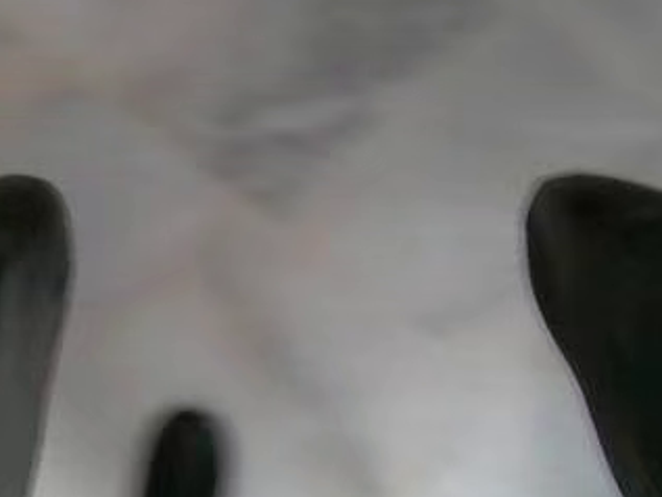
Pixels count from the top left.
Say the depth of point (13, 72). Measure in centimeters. 72.5 centimeters
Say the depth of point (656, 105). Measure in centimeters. 81.4 centimeters
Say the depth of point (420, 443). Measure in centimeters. 68.8 centimeters
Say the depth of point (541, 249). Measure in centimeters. 10.6 centimeters
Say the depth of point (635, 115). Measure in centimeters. 80.9 centimeters
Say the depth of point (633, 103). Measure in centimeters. 80.9 centimeters
